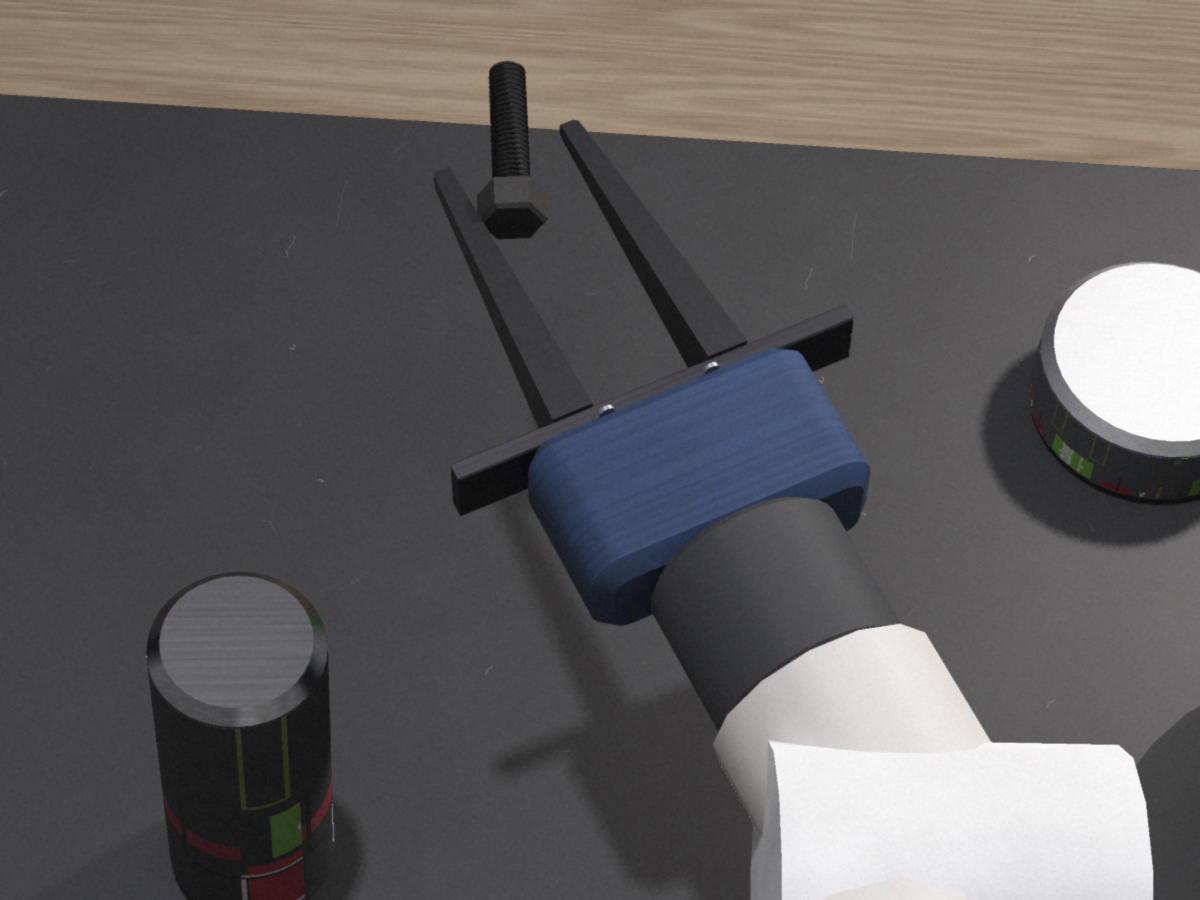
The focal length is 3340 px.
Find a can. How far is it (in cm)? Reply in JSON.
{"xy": [243, 738], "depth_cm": 97.3}
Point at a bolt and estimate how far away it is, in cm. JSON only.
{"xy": [511, 182], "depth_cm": 101.6}
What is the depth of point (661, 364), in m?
1.208
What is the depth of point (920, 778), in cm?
87.9
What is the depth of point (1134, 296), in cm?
119.2
